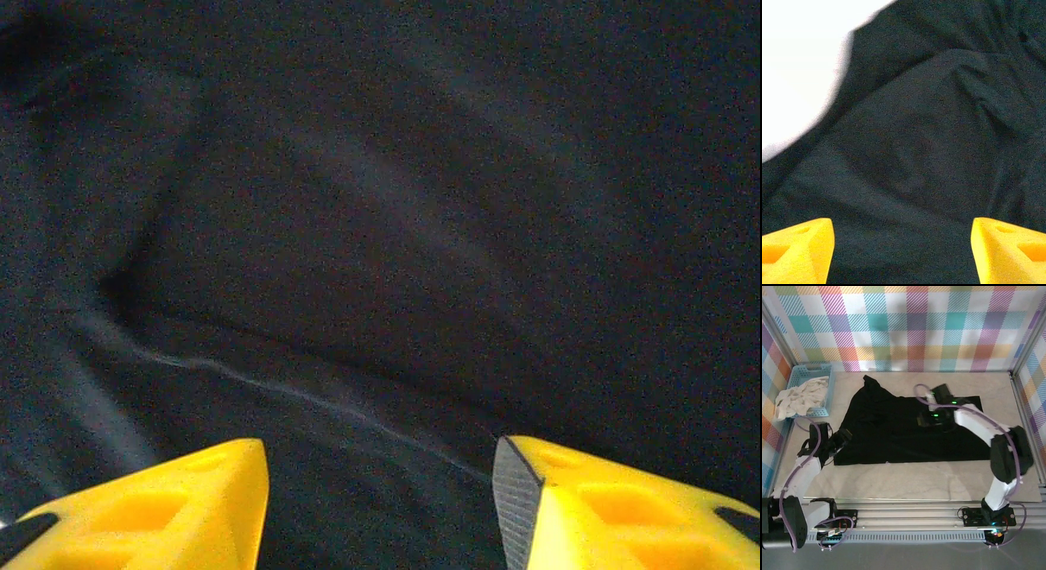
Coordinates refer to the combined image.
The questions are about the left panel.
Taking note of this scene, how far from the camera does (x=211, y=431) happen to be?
0.688 feet

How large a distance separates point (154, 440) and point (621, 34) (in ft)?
0.85

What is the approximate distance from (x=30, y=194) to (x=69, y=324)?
7.6 centimetres

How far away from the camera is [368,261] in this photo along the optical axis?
196 mm

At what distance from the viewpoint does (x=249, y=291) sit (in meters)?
0.21

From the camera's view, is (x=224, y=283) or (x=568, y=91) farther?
(x=224, y=283)

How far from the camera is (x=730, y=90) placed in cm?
16.2

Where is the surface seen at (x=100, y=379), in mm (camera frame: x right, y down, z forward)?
(-135, 46, 228)

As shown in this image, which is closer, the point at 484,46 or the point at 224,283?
the point at 484,46

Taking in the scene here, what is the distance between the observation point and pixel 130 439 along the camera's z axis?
220 mm

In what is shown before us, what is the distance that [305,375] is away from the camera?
0.20m

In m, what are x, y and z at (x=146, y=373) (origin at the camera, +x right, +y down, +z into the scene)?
(-0.109, 0.041, 0.222)

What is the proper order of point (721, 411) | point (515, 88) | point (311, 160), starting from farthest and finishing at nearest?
point (311, 160), point (515, 88), point (721, 411)

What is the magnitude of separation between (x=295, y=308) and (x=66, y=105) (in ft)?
0.55

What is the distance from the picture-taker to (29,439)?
23.6 cm

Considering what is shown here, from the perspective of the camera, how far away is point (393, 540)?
188 millimetres

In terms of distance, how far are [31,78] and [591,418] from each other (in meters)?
0.32
